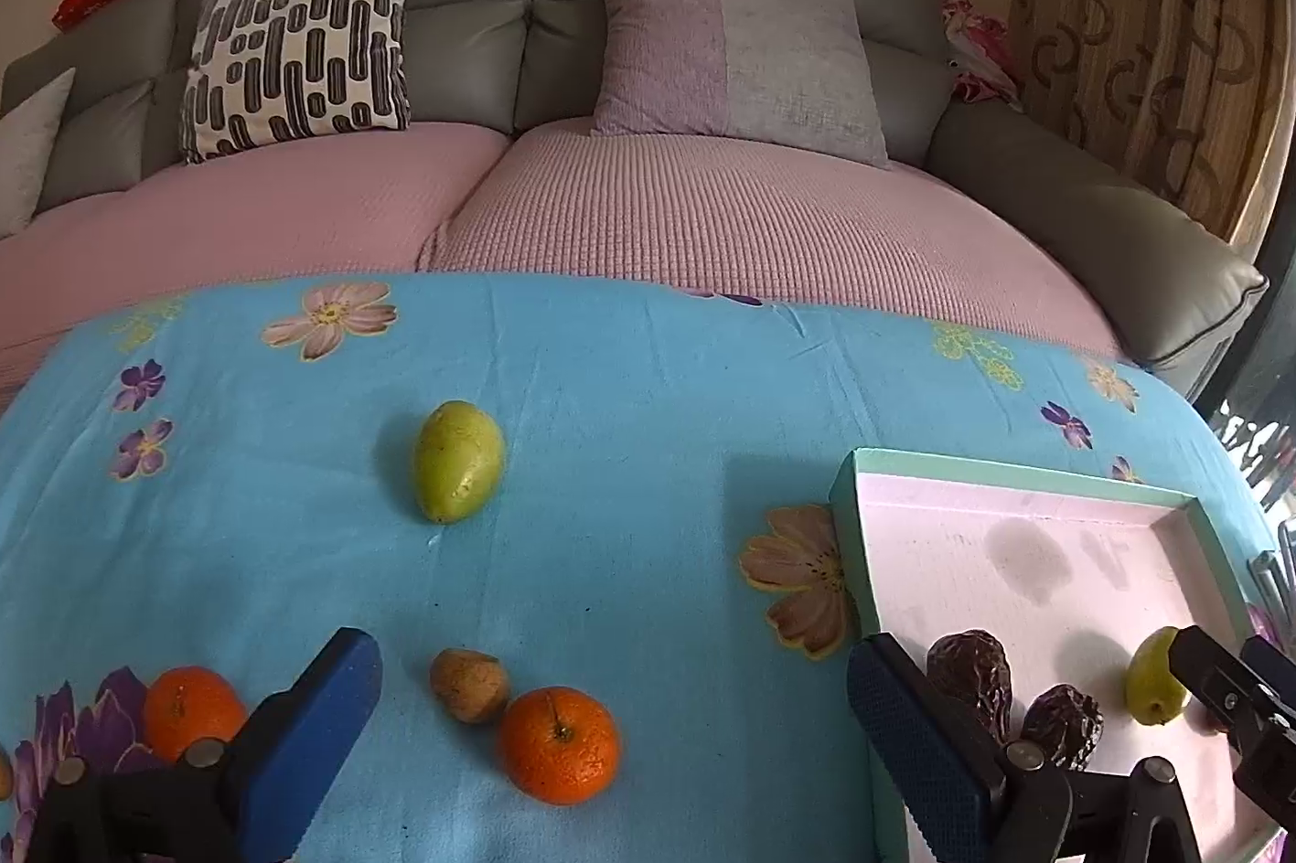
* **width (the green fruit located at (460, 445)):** 3.5 centimeters
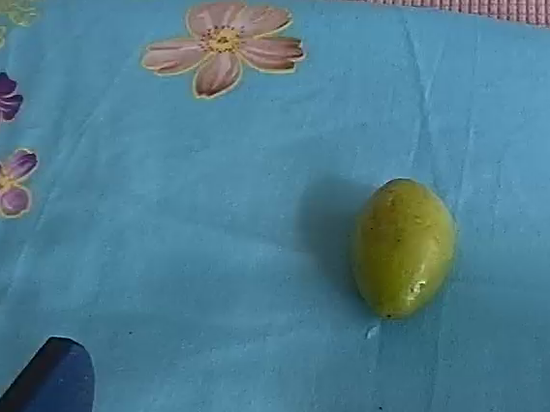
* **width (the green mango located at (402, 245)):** 3.6 centimeters
